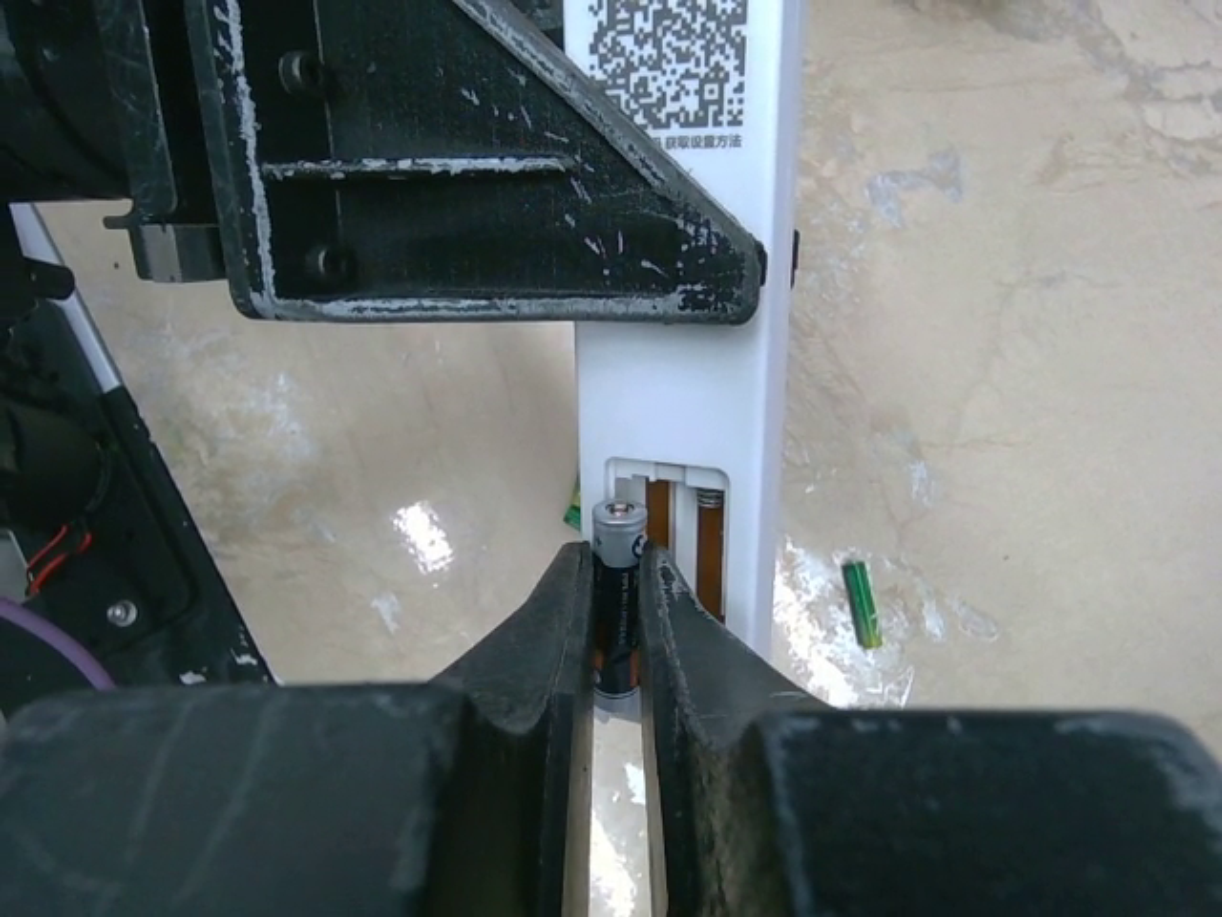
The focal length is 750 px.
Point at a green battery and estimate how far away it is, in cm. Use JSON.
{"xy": [854, 572], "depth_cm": 38.2}
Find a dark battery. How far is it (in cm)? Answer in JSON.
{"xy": [621, 520], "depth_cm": 13.6}
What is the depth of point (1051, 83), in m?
0.420
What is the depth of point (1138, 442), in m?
0.391
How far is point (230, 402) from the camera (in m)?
0.412
